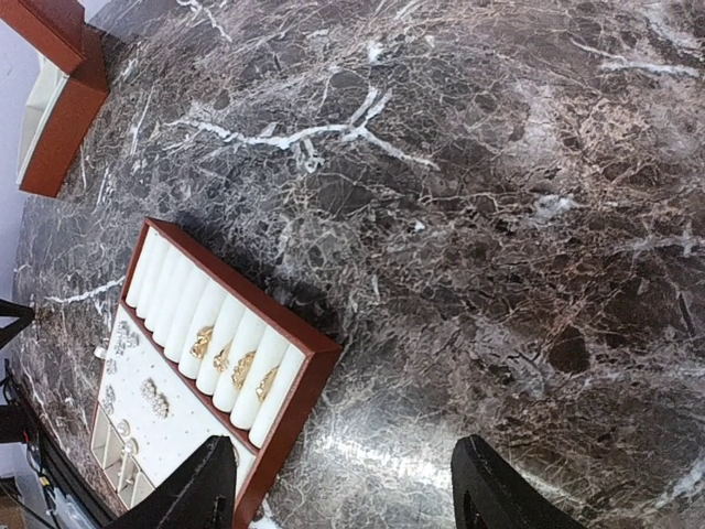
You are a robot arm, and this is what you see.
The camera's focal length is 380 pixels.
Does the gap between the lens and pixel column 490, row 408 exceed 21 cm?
no
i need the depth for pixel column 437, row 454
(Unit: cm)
Approximately 13.8 cm.
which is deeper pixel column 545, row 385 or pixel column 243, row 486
It would be pixel column 243, row 486.
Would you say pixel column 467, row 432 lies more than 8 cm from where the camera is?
yes
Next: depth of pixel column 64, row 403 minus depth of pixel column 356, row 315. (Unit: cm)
Pixel column 64, row 403 sits 16.7 cm further back.
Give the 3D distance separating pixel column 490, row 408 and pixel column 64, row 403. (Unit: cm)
Just about 43.9 cm.
